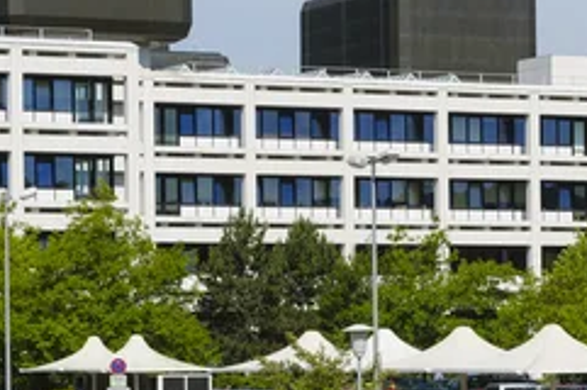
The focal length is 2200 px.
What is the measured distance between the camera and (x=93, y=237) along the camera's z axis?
79.7 metres

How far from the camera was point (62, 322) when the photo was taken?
7678 cm

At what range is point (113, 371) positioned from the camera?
64.0 metres

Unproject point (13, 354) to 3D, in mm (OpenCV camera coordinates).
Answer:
(-9685, 5511, 76443)

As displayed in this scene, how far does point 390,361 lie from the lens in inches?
2248

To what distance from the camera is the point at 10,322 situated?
74.8 m

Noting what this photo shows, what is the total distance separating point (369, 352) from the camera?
58.3 metres

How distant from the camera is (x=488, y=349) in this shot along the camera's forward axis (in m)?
54.7

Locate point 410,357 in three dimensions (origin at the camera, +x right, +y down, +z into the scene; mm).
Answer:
(3012, 4170, 56980)

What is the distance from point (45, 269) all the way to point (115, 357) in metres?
11.0

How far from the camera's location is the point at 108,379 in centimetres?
7836

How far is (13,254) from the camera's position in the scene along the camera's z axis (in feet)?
255

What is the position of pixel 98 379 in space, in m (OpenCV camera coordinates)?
(-6.95, 6.55, 78.86)
